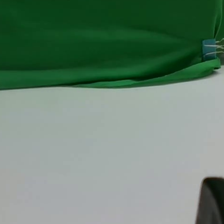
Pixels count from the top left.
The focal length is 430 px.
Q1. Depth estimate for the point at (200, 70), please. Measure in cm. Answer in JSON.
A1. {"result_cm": 62.3}

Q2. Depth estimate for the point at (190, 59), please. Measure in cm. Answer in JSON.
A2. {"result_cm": 63.3}

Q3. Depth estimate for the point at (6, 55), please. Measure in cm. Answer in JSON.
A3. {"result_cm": 60.6}

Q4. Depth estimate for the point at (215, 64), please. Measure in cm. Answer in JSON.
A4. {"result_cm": 62.6}

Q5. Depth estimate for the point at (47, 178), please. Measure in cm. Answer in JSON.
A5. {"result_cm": 42.4}

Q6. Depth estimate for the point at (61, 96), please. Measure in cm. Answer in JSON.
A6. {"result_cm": 58.9}

